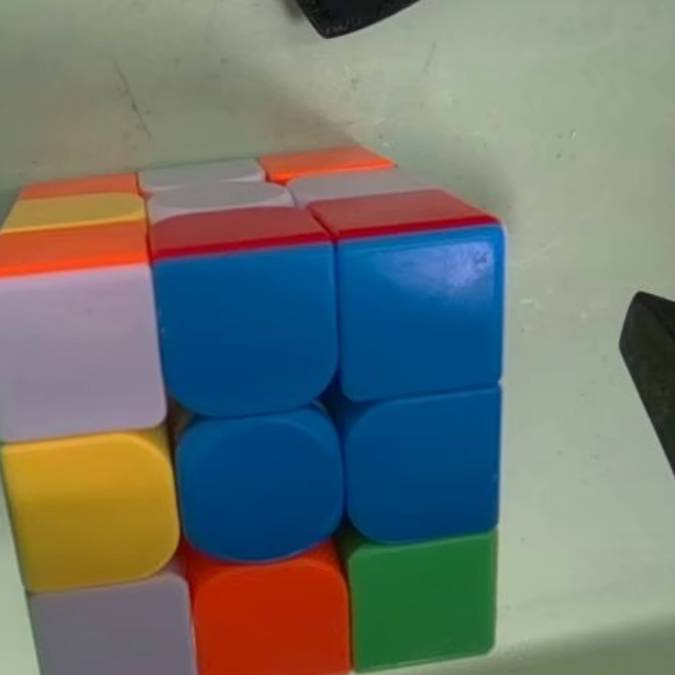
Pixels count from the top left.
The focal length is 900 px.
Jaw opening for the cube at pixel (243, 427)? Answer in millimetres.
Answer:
about 18 millimetres
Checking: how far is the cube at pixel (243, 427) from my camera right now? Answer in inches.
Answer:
about 3.8 inches
